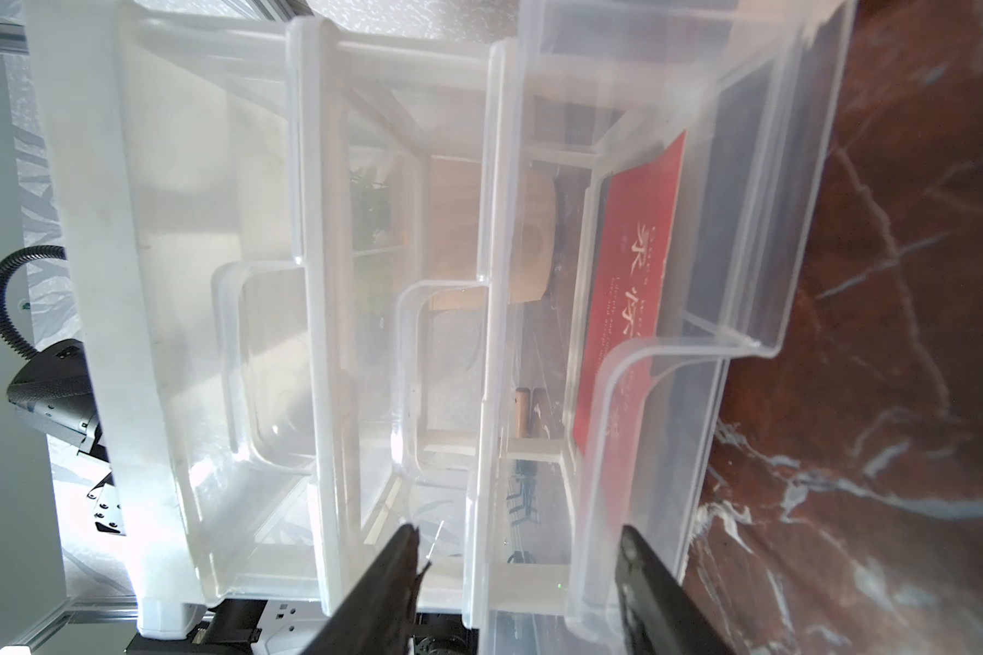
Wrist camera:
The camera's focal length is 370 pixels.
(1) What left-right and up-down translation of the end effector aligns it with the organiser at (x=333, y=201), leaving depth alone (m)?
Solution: left 0.053 metres, up 0.071 metres
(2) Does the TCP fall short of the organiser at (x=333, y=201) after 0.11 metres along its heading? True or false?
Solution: false
